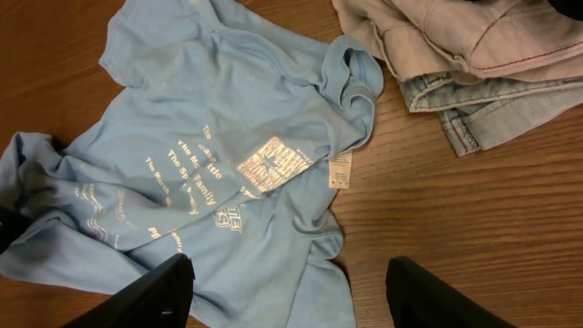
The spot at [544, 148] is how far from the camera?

The spot at [544, 148] lies at roughly 25.2 centimetres from the camera.

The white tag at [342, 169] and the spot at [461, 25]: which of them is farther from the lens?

Looking at the white tag at [342, 169] and the spot at [461, 25], the one further back is the white tag at [342, 169].

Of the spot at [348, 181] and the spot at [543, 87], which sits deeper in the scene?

In terms of distance to the camera, between the spot at [348, 181] and the spot at [543, 87] the larger belongs to the spot at [348, 181].

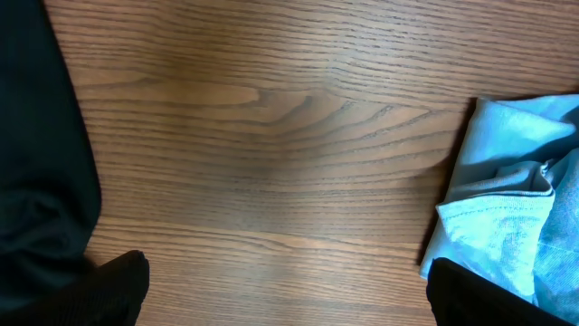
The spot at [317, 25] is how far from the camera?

The spot at [317, 25] lies at roughly 20.4 centimetres from the camera.

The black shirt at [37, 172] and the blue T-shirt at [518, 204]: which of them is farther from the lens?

Looking at the black shirt at [37, 172] and the blue T-shirt at [518, 204], the one further back is the black shirt.

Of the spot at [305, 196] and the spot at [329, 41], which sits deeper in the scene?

In terms of distance to the camera, between the spot at [305, 196] and the spot at [329, 41] the larger belongs to the spot at [305, 196].

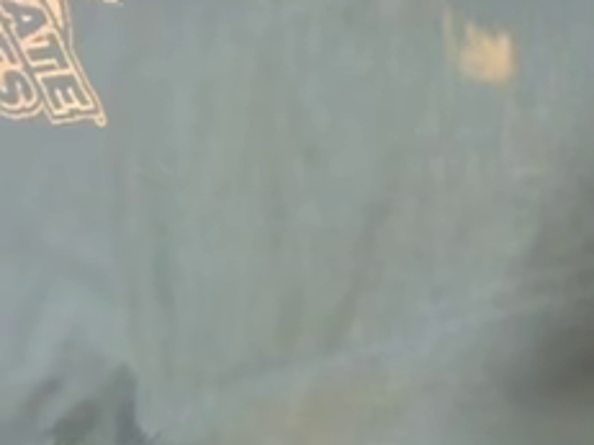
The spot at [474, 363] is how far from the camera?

The spot at [474, 363] lies at roughly 22.7 centimetres from the camera.

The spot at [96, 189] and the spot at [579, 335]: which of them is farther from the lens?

Looking at the spot at [96, 189] and the spot at [579, 335], the one further back is the spot at [96, 189].

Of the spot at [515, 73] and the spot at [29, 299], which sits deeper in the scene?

In terms of distance to the camera, between the spot at [515, 73] and the spot at [29, 299] the larger belongs to the spot at [29, 299].

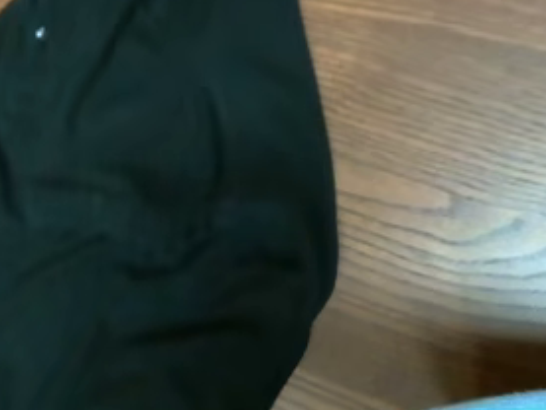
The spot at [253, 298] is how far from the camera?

The spot at [253, 298] lies at roughly 35.7 centimetres from the camera.

